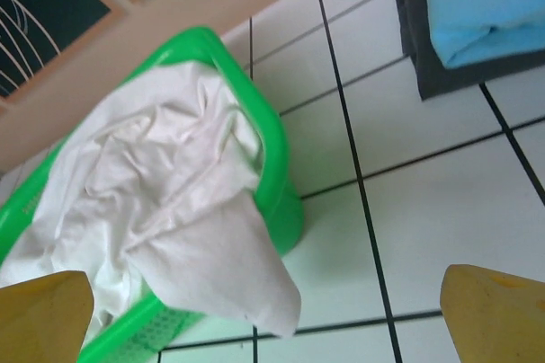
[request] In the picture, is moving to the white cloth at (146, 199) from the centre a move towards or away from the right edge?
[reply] Away from
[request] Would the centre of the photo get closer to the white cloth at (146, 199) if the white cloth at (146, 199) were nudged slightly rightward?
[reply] Yes
